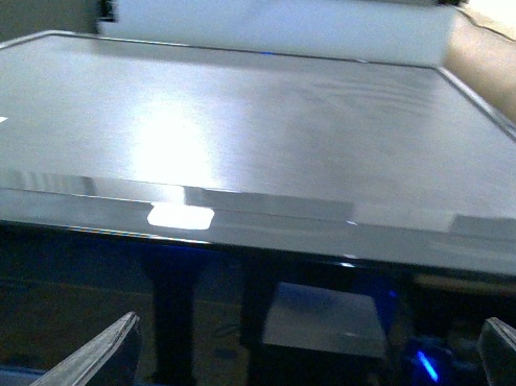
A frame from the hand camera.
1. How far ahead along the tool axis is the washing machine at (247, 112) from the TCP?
about 12.1 inches
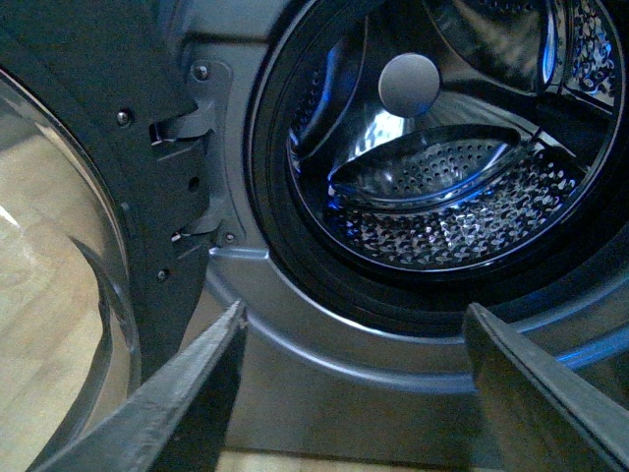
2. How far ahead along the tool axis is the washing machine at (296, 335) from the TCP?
about 9.3 inches
